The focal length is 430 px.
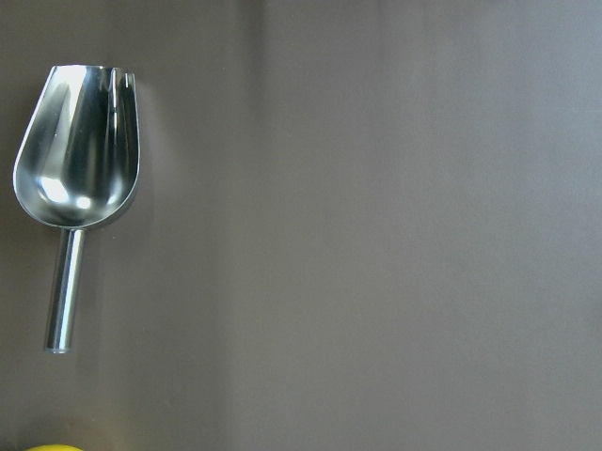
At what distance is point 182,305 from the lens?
1.258ft

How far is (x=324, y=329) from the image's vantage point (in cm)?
38.5

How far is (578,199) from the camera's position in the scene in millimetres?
388

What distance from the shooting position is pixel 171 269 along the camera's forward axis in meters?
0.384

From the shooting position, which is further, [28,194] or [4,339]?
[4,339]

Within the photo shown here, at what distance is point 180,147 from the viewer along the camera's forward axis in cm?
38.5

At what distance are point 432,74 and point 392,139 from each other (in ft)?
0.223

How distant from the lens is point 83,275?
0.382 meters

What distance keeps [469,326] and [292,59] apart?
285 mm

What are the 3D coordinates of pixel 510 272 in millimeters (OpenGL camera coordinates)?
(185, -43, -387)

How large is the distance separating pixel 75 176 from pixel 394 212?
271 millimetres

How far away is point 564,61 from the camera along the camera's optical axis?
389 mm

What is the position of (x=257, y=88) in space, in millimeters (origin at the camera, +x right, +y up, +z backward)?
(-40, 120, -386)

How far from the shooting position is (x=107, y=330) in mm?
382

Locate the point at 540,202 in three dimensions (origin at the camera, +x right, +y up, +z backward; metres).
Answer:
(0.213, 0.019, -0.388)

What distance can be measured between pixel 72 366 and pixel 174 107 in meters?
0.245

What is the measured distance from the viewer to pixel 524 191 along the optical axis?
388mm

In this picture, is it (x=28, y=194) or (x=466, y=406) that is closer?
(x=28, y=194)

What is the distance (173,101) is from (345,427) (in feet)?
1.069

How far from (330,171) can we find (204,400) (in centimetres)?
23.1

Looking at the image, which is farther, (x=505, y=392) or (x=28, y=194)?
(x=505, y=392)
